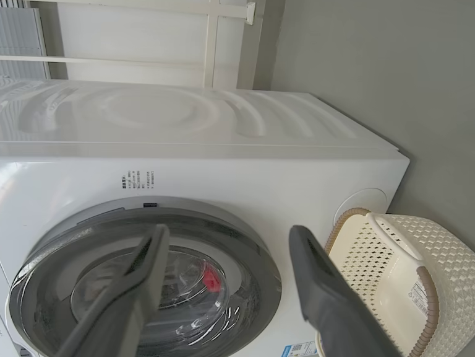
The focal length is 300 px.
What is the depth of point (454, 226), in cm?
48.2
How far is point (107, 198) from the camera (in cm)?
47.5
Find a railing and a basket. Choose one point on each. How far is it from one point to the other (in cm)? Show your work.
Railing: pixel (212, 9), depth ~ 117.1 cm
Basket: pixel (435, 291), depth ~ 36.1 cm
Offset in the image plane ~ 92.8 cm
Depth offset = 117.1 - 36.1 = 81.0 cm
Distance = sqrt(offset in the image plane**2 + depth offset**2) = sqrt(92.8**2 + 81.0**2) = 123.2 cm
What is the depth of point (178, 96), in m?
0.77
